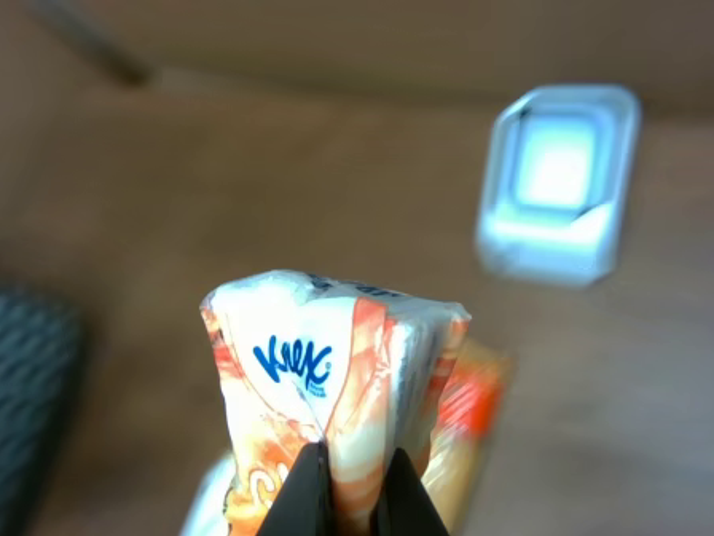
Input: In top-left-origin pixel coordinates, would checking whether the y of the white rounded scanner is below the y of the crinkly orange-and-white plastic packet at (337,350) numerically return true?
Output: yes
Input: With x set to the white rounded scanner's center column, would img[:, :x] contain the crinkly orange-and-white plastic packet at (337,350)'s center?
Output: yes
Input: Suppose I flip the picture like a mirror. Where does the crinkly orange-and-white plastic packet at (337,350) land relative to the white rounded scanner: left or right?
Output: right
